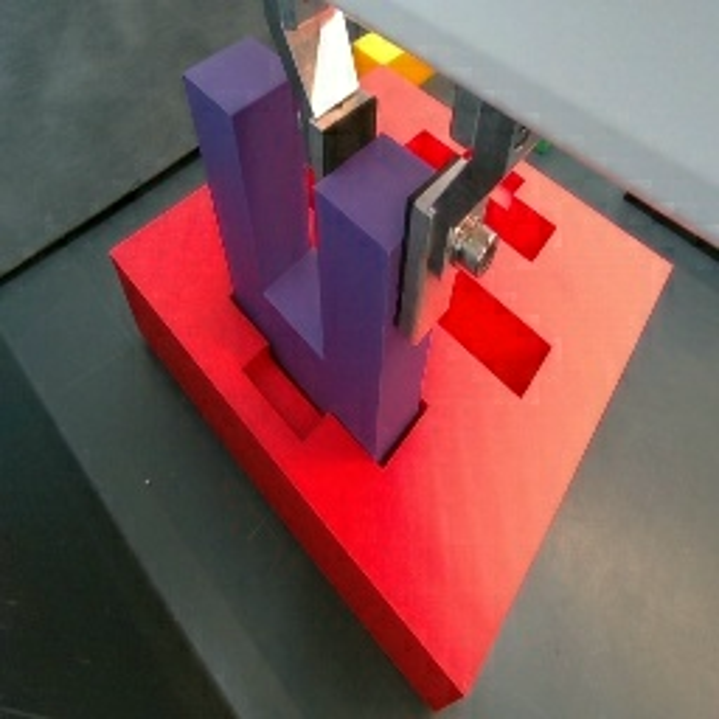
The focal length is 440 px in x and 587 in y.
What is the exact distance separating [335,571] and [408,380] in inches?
2.91

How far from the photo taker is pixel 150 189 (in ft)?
1.107

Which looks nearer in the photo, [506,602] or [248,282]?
[506,602]

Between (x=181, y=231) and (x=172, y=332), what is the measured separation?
0.173ft

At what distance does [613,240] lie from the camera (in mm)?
266

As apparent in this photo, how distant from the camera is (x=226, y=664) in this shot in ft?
0.645

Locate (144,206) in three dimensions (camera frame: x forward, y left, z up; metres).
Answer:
(0.329, 0.155, 0.088)

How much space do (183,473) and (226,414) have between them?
0.048 m

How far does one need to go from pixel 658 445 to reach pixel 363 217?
24.4 cm

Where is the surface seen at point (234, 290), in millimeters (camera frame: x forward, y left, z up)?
(223, 59, 27)

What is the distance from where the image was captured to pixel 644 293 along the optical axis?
0.810 feet

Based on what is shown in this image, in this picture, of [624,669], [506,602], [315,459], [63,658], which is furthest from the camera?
[624,669]

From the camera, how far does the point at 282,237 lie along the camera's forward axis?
0.630ft

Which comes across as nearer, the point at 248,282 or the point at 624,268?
the point at 248,282

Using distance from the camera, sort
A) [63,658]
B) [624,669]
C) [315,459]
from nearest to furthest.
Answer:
1. [63,658]
2. [315,459]
3. [624,669]

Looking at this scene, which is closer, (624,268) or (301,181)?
(301,181)

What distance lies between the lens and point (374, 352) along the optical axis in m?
0.150

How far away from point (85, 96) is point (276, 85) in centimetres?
23.1

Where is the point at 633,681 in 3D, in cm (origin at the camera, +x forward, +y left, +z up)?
(20.7, -13.4, -11.3)

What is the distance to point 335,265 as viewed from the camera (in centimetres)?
14.0

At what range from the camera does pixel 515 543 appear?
0.582ft

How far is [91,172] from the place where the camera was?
1.019ft

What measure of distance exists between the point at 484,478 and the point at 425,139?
196 mm
